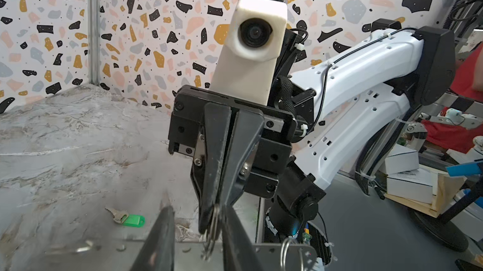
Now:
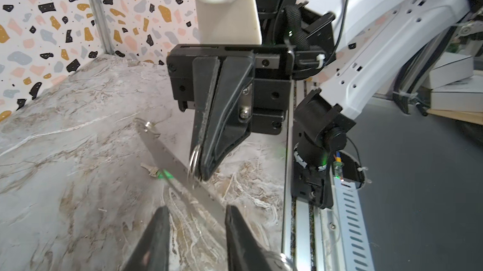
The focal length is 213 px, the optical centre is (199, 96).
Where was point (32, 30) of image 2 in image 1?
[23, 46]
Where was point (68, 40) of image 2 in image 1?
[56, 63]
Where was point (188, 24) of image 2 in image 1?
[178, 73]
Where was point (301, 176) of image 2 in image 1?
[271, 243]
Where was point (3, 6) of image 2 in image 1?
[2, 18]
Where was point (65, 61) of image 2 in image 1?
[46, 82]
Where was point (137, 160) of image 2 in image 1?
[103, 201]
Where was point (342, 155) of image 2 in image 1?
[311, 227]
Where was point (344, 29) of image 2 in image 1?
[323, 105]
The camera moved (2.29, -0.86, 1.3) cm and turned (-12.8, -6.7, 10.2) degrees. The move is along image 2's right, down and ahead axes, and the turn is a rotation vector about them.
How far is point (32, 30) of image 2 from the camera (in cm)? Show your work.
In image 1: (23, 46)
Lens distortion: small
Corrected for the turn = (23, 46) rotated by (12.8, 6.7, -10.2) degrees = (43, 30)
Parallax in x = 43 − 32 = 11 px
Pixels from centre = 43 − 199 = -156 px
Depth = (focal length × move right − pixels from centre × move ahead) / parallax = (213 × 2.29 − (-156) × 1.3) / 11 = (487.77 − (-202.8)) / 11 = 690.57 / 11 = 62.8 cm
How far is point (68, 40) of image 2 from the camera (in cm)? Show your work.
In image 1: (56, 63)
Lens distortion: small
Corrected for the turn = (56, 63) rotated by (12.8, 6.7, -10.2) degrees = (77, 40)
Parallax in x = 77 − 68 = 9 px, too small to triangulate
Depth ≈ 73.5 cm
